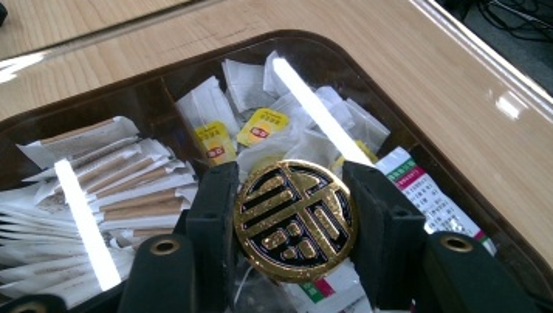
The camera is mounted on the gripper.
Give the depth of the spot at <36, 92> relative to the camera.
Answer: It's roughly 27.6 cm from the lens.
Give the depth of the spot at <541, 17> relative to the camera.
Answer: It's roughly 152.4 cm from the lens.
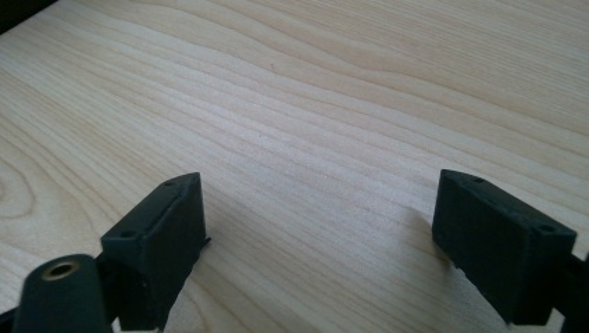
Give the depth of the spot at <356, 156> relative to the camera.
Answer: It's roughly 11.8 cm from the lens.
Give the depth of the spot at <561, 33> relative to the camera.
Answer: It's roughly 15.4 cm from the lens.
